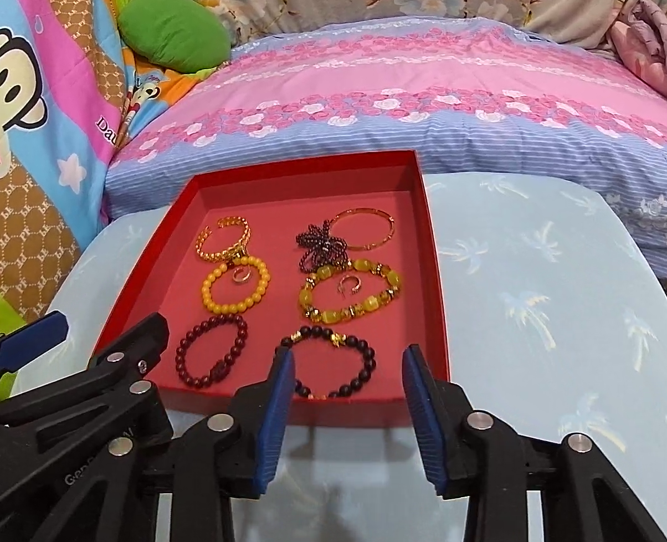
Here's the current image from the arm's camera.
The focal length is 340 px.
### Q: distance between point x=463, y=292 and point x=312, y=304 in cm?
11.5

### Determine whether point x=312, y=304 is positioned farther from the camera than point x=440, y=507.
yes

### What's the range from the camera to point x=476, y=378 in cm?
19.8

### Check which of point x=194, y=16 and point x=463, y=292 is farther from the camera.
point x=194, y=16

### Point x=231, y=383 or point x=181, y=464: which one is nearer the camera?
point x=181, y=464

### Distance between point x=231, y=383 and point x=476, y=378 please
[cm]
16.5

